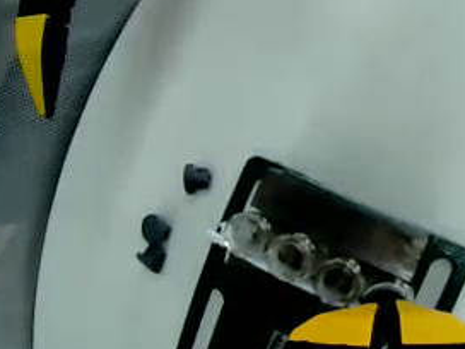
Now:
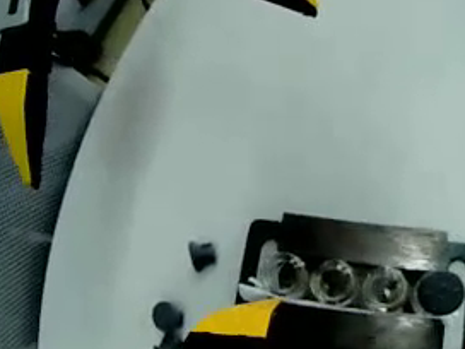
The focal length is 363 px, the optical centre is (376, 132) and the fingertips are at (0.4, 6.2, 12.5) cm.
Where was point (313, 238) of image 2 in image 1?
[290, 205]
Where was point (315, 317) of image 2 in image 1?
[267, 282]
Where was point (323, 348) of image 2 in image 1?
[275, 312]
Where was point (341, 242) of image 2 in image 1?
[315, 219]
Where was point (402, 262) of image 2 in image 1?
[368, 257]
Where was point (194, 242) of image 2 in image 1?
[191, 164]
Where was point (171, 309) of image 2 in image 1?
[158, 223]
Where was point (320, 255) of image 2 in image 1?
[290, 225]
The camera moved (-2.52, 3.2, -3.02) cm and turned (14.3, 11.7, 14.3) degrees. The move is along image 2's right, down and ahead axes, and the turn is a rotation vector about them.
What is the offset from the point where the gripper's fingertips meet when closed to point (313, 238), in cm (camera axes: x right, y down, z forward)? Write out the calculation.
In image 1: (290, 205)
Lens distortion: small
With the camera's turn undone = (290, 205) rotated by (-14.3, -11.7, -14.3) degrees = (231, 349)
Shift in y = 349 - 238 = 111 px
Pixels from centre = 349 - 132 = 217 px
Depth = (focal length × move down - pixels from centre × move ahead) / shift = (363 × 3.2 - 217 × (-3.02)) / 111 = (1161.6 - (-655.34)) / 111 = 1816.94 / 111 = 16.4 cm
Right of the camera ≈ -2.9 cm
Down from the camera ≈ 5.0 cm
Offset = (right, down, depth) - fingertips = (-2.9, 5.0, 16.4) - (0.4, 6.2, 12.5) = (-3.3, -1.2, 3.9) cm
Between the fingers? no
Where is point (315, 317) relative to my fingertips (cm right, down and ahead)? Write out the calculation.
In image 1: (267, 282)
Lens distortion: large, but it has little effect on this depth
With the camera's turn undone = (267, 282) rotated by (-14.3, -11.7, -14.3) degrees = (219, 463)
Shift in y = 463 - 317 = 146 px
Pixels from centre = 463 - 132 = 331 px
Depth = (focal length × move down - pixels from centre × move ahead) / shift = (363 × 3.2 - 331 × (-3.02)) / 146 = (1161.6 - (-999.62)) / 146 = 2161.22 / 146 = 14.8 cm
Right of the camera ≈ -2.8 cm
Down from the camera ≈ 8.4 cm
Offset = (right, down, depth) - fingertips = (-2.8, 8.4, 14.8) - (0.4, 6.2, 12.5) = (-3.2, 2.2, 2.3) cm
Between the fingers? no
